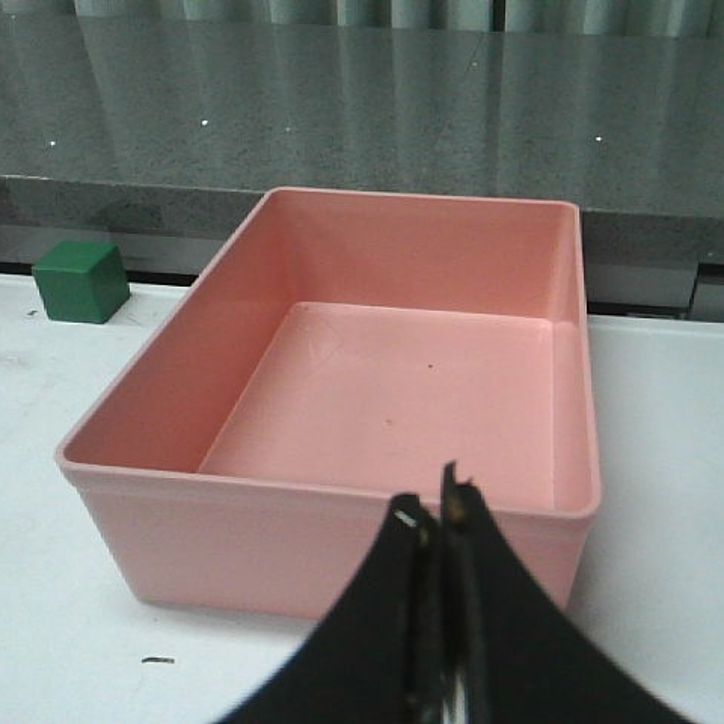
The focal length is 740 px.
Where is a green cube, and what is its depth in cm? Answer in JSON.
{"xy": [82, 278], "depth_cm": 57.8}
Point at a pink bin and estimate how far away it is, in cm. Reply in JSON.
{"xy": [370, 340], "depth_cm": 57.4}
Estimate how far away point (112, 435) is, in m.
0.37
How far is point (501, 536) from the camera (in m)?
0.10
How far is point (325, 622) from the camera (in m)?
0.08
